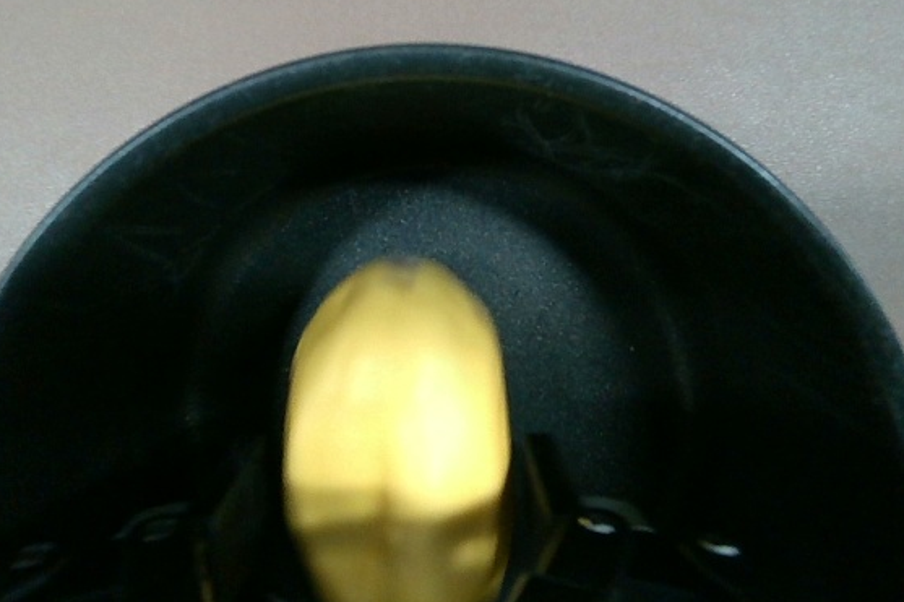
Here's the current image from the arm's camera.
fingertip distance (the potato): 4.4cm.
fingertip-to-pot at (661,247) lateral offset: 7.1cm right.
Tool tip up/down in camera frame to the pot: Up.
the pot forward separation from fingertips along the gripper's axis: 0.9cm.
